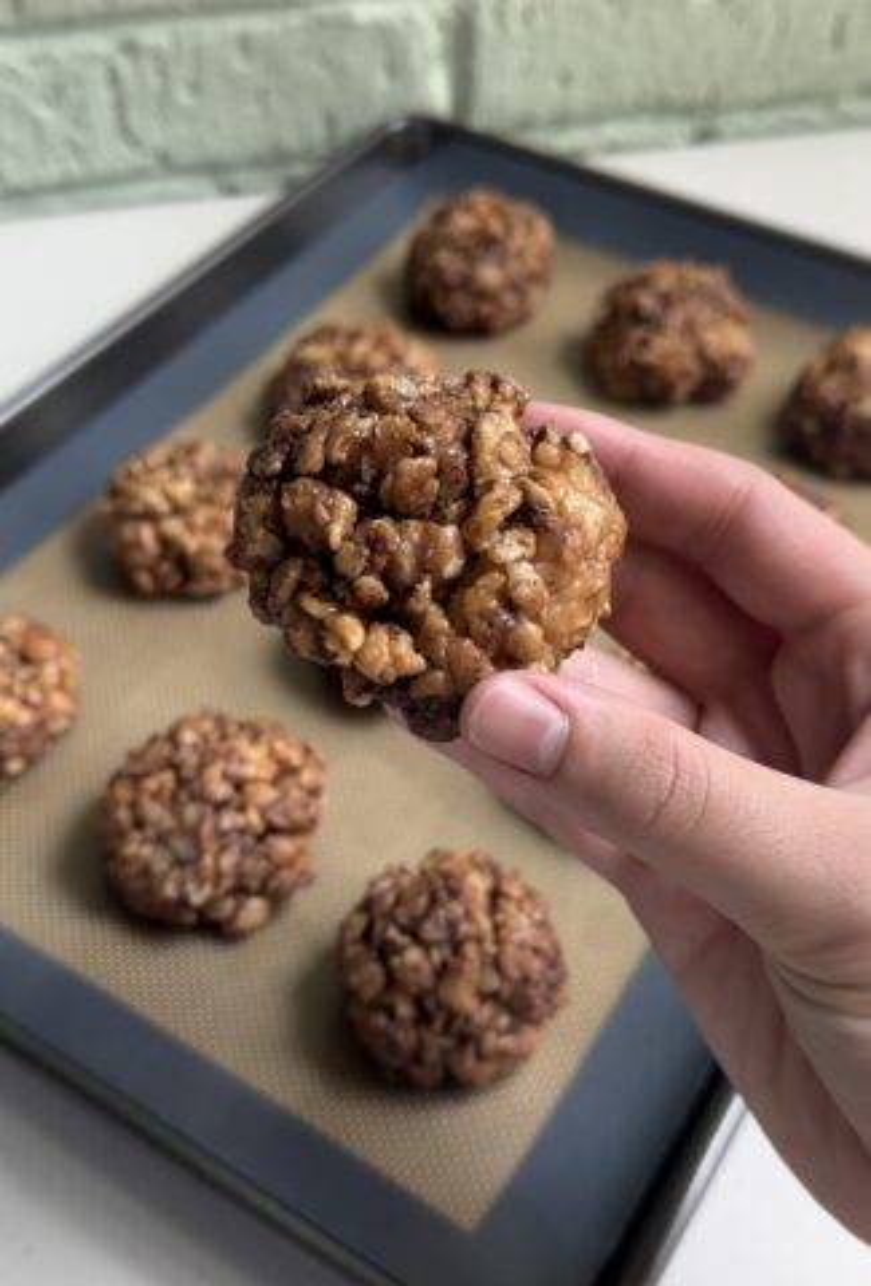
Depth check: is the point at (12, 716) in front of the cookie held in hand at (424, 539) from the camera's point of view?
nope

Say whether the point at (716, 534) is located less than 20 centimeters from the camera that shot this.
nope

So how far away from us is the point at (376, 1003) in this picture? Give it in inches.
15.8

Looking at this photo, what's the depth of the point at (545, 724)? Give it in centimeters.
29.4

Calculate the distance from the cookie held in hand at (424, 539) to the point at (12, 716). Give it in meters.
0.157

